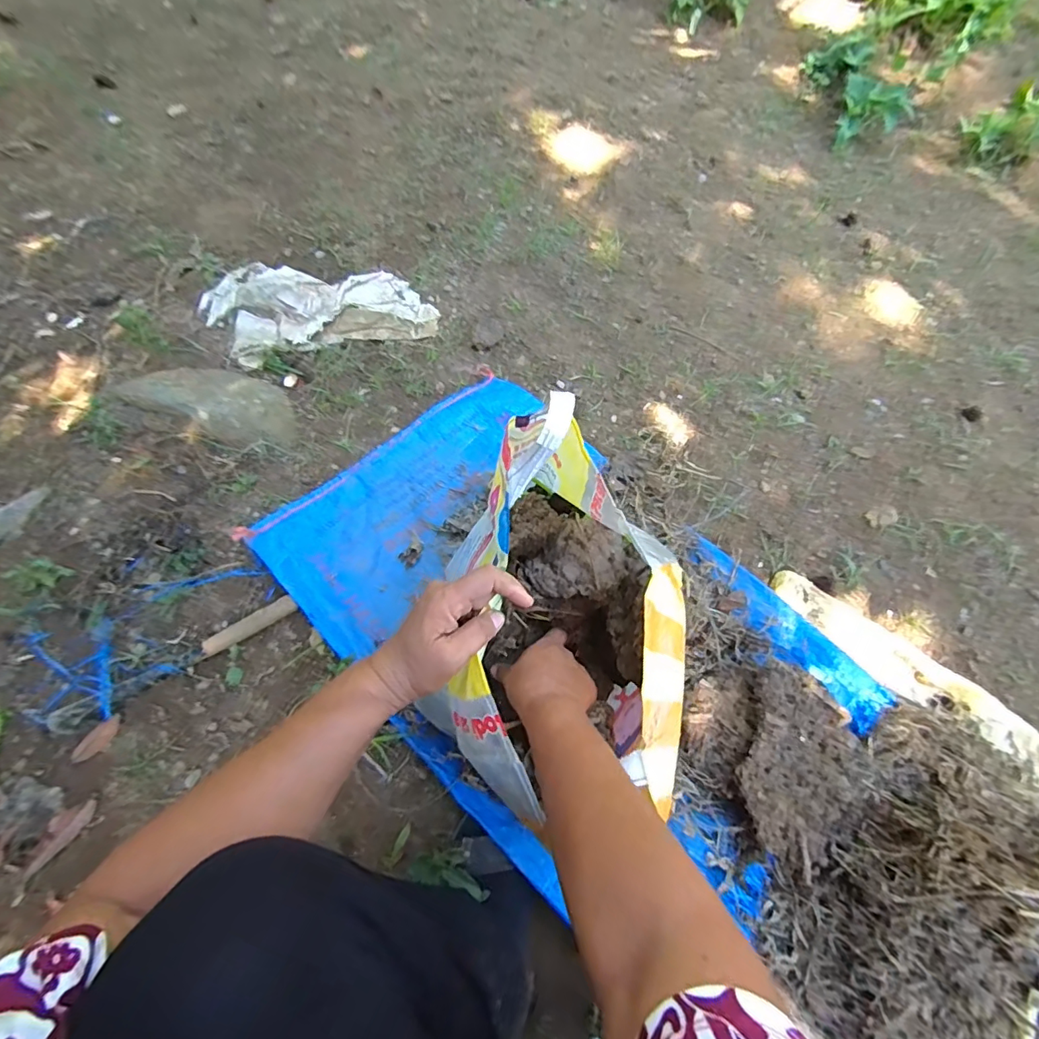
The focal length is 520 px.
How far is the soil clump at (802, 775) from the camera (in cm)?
55.5
